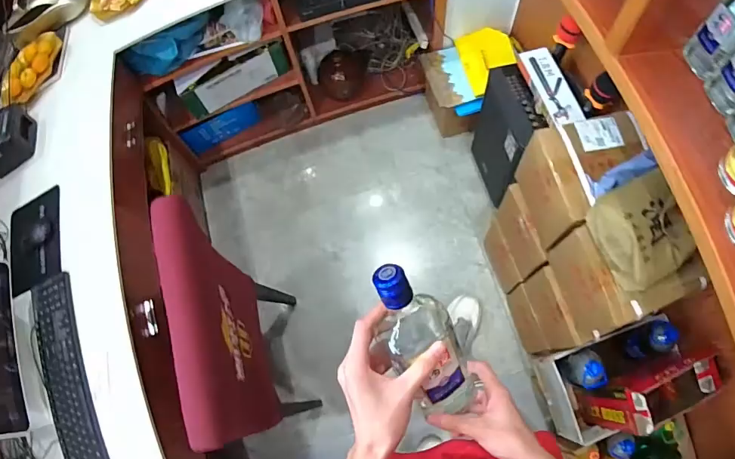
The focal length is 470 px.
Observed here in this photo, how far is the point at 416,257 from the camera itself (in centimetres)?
162.4

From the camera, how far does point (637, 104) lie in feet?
1.997

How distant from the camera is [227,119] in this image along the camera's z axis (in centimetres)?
164.9

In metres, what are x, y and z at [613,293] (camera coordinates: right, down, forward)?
(0.485, 0.125, 0.825)

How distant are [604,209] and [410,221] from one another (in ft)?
2.910

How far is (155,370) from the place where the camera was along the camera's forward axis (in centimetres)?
87.7

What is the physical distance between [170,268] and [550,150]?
30.41 inches

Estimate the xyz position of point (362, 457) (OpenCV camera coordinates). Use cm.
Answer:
(-1.2, 21.6, 40.8)

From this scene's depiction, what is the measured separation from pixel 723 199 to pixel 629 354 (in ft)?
2.350

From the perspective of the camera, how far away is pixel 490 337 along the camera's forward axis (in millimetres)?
1475

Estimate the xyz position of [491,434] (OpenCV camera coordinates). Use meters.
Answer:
(0.129, 0.224, 0.457)

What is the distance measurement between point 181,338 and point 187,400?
0.316ft

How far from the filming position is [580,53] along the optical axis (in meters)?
1.182

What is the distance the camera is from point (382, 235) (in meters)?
1.637

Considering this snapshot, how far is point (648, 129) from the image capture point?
0.598 metres

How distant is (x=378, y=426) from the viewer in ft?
1.345
